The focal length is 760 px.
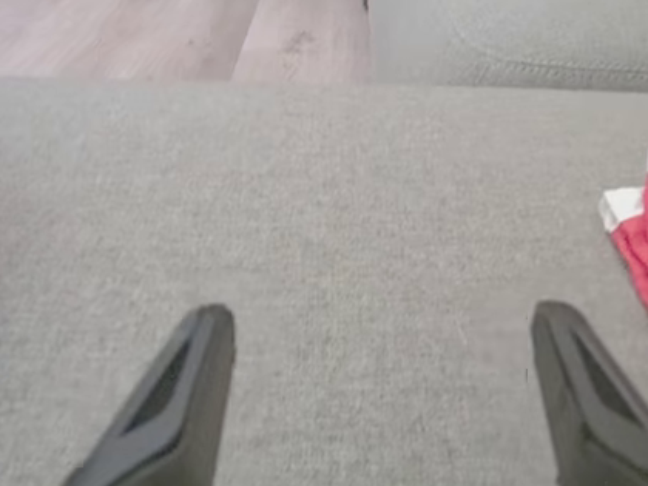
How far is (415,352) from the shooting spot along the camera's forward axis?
20.8cm

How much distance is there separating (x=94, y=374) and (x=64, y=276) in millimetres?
47

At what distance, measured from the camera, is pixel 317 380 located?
0.201 m

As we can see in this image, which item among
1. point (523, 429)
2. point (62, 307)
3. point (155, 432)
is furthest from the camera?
point (62, 307)

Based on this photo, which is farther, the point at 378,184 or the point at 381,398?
the point at 378,184

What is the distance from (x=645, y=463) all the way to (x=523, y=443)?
110mm

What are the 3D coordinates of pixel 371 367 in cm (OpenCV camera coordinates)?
(1.3, 3.4, 20.4)

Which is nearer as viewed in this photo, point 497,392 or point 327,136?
point 497,392

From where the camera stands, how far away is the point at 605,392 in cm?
8.8

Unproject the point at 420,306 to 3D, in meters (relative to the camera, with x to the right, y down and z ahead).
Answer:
(0.029, 0.019, 0.226)

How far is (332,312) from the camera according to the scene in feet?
0.734

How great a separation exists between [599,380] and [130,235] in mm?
197

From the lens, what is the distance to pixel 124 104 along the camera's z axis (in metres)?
0.372

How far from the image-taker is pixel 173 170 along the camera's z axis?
30.2 cm

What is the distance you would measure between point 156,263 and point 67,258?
0.029 metres

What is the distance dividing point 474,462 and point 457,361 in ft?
0.111

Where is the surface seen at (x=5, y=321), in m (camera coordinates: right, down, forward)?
(-0.091, 0.023, 0.223)

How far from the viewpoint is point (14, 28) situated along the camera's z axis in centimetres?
159.5

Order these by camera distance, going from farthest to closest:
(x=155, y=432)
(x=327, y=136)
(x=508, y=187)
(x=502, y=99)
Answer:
(x=502, y=99)
(x=327, y=136)
(x=508, y=187)
(x=155, y=432)

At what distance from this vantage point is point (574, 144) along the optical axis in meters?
0.325

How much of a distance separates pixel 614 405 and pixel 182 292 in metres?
0.165

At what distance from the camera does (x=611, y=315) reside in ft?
0.723
